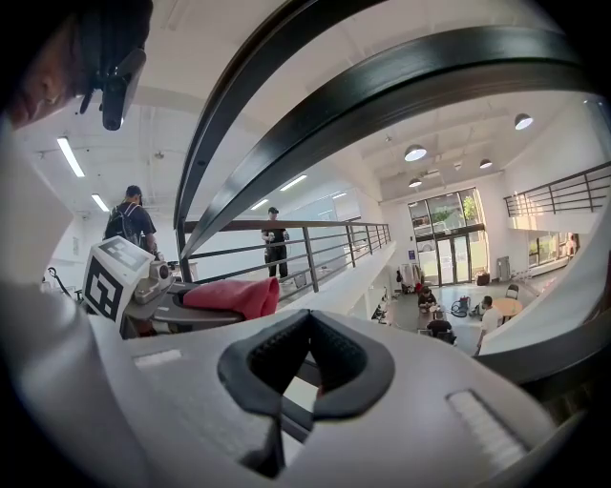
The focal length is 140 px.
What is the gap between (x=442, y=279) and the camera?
16.860ft

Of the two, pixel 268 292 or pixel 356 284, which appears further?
pixel 356 284

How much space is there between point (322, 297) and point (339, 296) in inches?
8.97

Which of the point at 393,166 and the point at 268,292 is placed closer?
the point at 268,292

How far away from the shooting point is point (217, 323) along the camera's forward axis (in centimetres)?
13.0

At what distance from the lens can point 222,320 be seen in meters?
0.13

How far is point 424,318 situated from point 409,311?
1.61 meters

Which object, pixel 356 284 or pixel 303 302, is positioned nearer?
pixel 303 302

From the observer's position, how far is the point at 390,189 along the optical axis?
5.89m

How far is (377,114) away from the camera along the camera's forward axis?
64 millimetres

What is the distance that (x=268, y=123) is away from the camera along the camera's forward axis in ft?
4.47

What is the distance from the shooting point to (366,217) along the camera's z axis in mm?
4370

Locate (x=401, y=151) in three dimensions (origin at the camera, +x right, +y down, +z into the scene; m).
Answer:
(2.886, -2.867, 3.689)

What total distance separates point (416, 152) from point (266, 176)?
138.85 inches

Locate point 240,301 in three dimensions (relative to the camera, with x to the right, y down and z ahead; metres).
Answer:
(-0.083, 0.071, 0.152)

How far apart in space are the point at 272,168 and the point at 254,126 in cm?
187.3

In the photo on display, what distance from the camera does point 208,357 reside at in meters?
0.04

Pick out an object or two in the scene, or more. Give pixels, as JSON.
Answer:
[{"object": "handrail", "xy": [401, 80]}]
